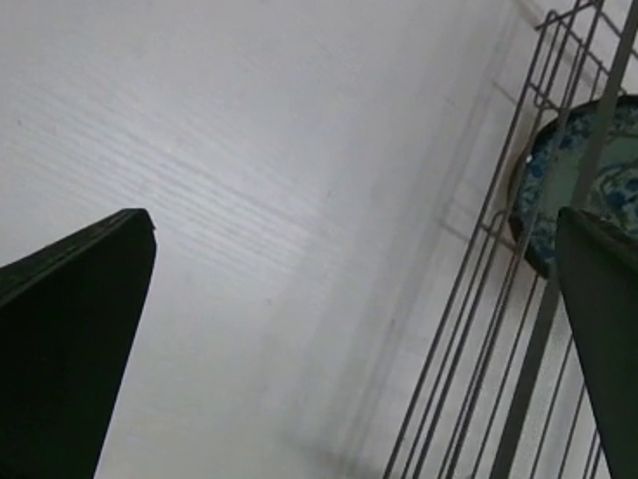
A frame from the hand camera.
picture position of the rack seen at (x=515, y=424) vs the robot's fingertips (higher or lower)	lower
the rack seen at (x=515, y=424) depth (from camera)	32.2 centimeters
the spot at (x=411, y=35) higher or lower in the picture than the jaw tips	higher
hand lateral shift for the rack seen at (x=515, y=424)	7.3 centimeters right
